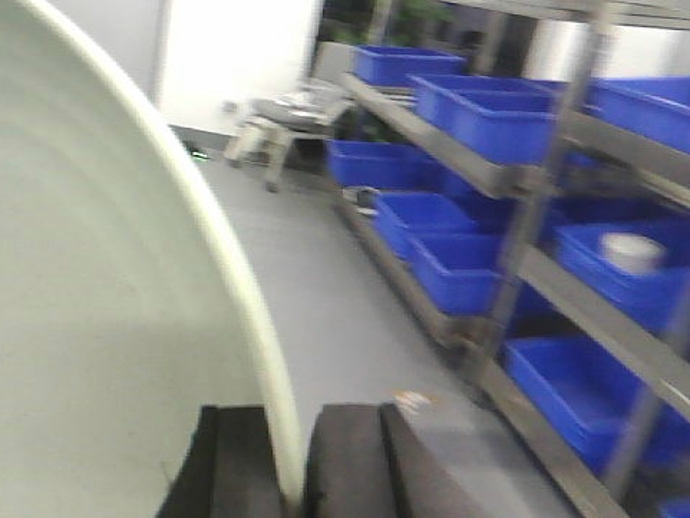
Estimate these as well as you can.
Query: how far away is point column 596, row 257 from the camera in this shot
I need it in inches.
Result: 69.9 in
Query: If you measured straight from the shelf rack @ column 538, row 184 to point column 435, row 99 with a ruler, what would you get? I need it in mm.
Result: 592 mm
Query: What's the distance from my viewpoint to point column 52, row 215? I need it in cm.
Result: 13.6 cm
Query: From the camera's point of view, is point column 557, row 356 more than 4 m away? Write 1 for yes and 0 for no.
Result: 0
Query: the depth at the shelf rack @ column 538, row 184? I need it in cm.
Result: 198.6 cm
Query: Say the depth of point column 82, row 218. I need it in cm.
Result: 13.3 cm
